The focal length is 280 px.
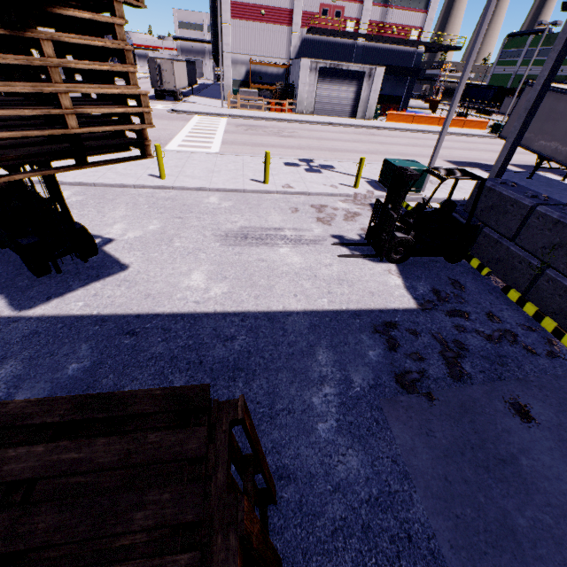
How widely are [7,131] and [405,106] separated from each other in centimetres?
4726

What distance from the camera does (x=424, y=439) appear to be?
3.72m

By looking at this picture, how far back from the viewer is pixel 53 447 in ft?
5.31

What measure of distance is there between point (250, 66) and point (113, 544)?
41.5 metres

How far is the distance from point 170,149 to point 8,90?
14.3m

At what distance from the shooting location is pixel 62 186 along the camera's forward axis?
31.7 feet

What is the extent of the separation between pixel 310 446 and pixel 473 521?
1848 millimetres

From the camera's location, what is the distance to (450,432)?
3.77 meters

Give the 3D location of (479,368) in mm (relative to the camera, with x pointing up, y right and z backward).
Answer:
(-1443, 3347, -4836)

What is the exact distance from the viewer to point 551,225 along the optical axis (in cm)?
600

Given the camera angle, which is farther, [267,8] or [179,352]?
[267,8]

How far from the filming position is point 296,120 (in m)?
27.7

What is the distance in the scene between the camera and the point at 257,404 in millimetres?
3975

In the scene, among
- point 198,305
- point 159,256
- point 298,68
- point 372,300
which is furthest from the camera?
point 298,68

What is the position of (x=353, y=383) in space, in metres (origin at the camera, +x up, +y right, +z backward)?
(-1.54, 1.09, -4.39)

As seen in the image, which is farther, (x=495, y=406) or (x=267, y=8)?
(x=267, y=8)

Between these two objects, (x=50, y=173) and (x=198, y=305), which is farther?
(x=198, y=305)

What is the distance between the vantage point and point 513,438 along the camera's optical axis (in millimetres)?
3664

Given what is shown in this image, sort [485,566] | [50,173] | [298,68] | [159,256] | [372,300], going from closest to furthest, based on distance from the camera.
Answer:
[485,566] < [50,173] < [372,300] < [159,256] < [298,68]

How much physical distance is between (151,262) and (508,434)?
7.04 meters

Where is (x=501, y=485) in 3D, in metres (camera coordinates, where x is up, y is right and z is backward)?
(-2.34, 2.52, -3.27)

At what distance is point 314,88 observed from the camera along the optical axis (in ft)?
98.9

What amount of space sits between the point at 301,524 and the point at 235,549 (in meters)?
2.02
